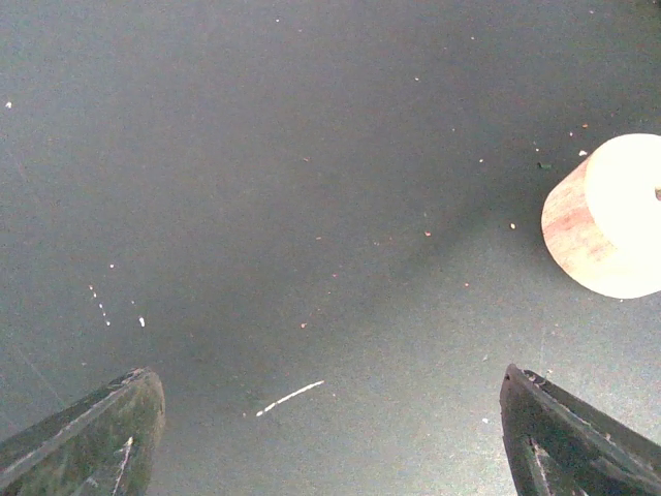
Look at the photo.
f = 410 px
The spot at pixel (570,98) sits 0.321 m from the camera.
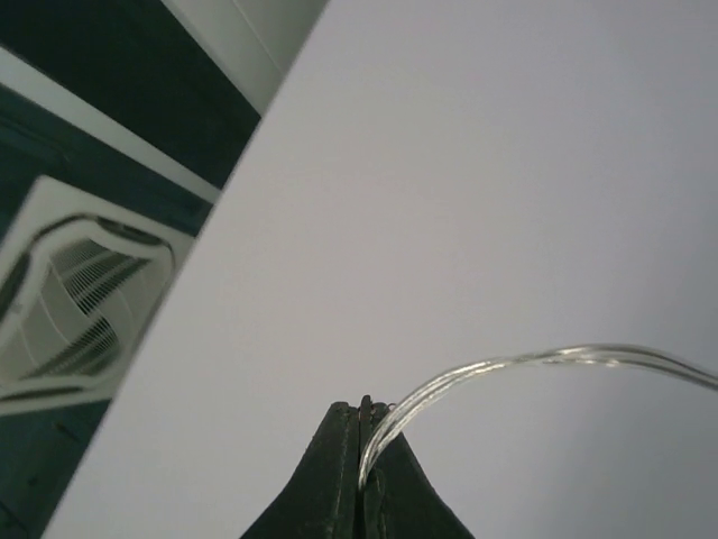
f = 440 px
The spot at pixel (60,371) sits 1.885 m from the camera.
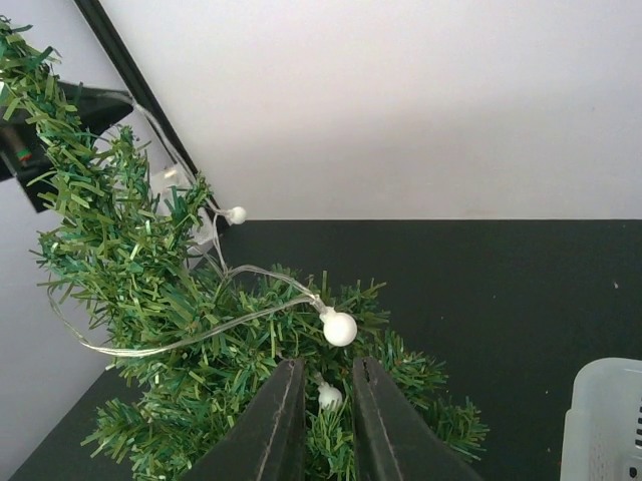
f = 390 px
The spot at pixel (463,402) sits 0.466 m from the camera.
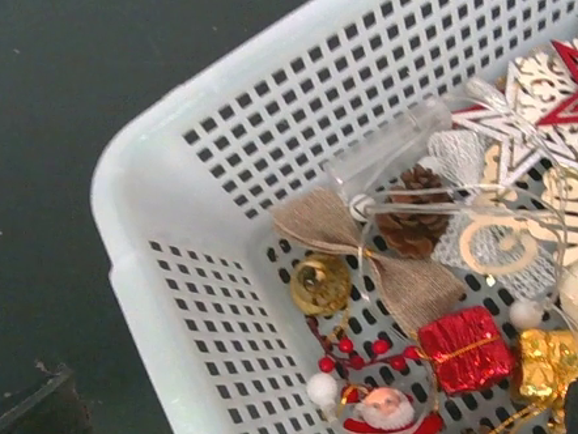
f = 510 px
The spot at pixel (273,101) sits 0.260 m from the camera.
